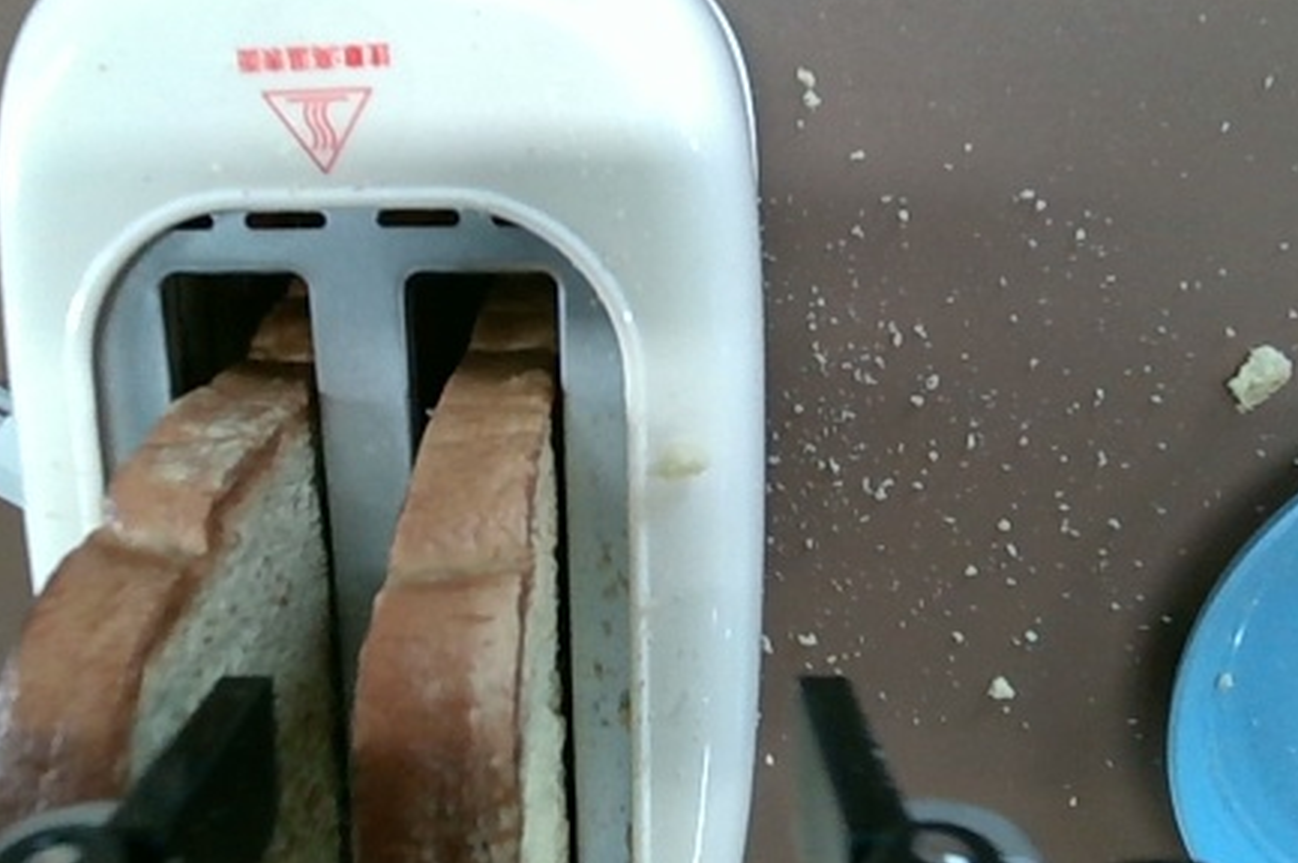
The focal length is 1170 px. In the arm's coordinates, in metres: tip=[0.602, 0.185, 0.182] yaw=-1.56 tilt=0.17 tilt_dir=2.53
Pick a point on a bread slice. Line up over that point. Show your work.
Bread slice: at (460, 801)
Spot straight below the gripper: (533, 721)
Error right in the picture ≈ -0.002 m
Error up in the picture ≈ 0.014 m (measured parallel to the ground, though from here the point appears below the landing spot)
Picture right, in the arm's axes = (cos(yaw), sin(yaw)) = (cos(-1.56), sin(-1.56)) = (0.011, -1.000)
Picture up, in the arm's axes = (-sin(yaw), cos(yaw)) = (1.000, 0.011)
Move = error right × picture right + error up × picture up = -0.002 × (0.011, -1.000) + 0.014 × (1.000, 0.011) = (0.014, 0.002) m
Goal = tip + move = (0.602, 0.185) + (0.014, 0.002) = (0.616, 0.187) m
Distance to move = √(0.014² + 0.002²) = 0.014 m
Lined up to begin with (within 0.02 m)? 0.014 < 0.02, so yes
